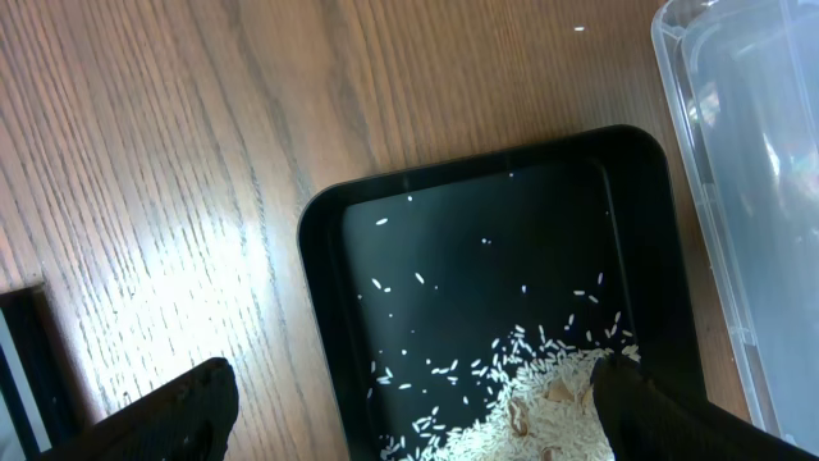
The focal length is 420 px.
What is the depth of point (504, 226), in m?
0.239
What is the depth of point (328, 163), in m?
0.232
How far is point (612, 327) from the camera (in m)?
0.249
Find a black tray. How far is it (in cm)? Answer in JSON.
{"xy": [334, 258], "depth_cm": 23.0}
